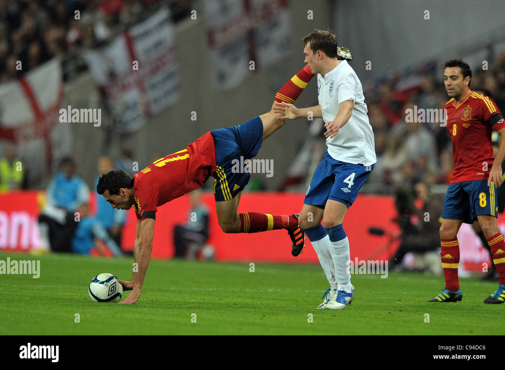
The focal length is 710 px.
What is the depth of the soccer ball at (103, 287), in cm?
678.9
